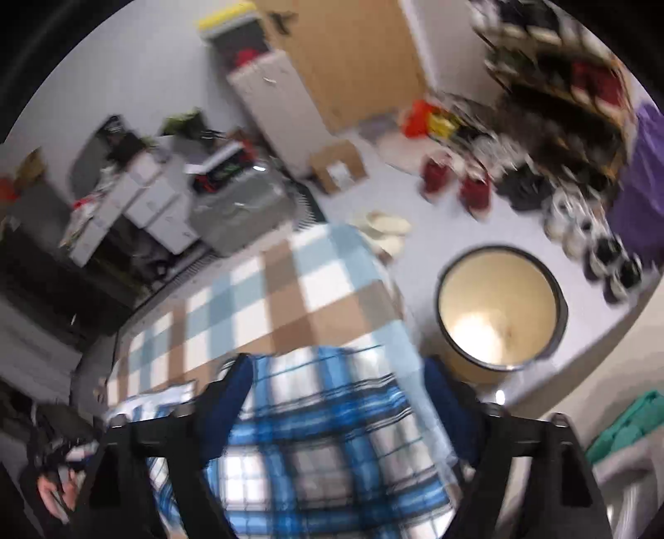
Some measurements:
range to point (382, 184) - 104.7cm
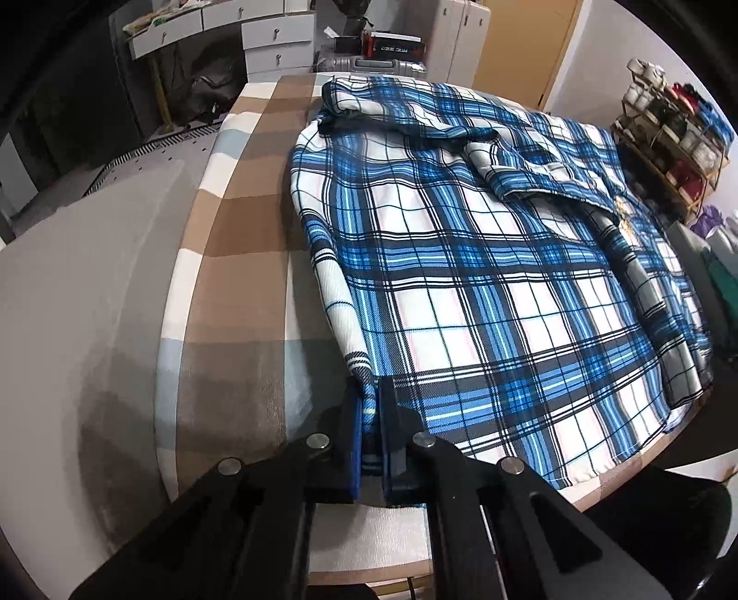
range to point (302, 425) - 13.1cm
